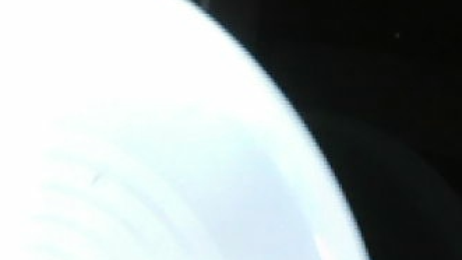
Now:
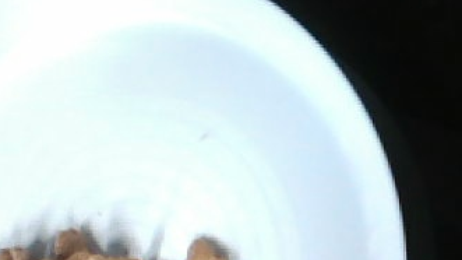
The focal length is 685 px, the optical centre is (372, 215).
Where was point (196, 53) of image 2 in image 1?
out of view
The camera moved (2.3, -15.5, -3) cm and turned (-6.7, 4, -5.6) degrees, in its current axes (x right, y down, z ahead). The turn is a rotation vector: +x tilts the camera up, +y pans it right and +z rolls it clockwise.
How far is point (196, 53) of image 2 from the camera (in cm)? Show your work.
In image 1: out of view, so can't triangulate
Depth ≈ 20.7 cm
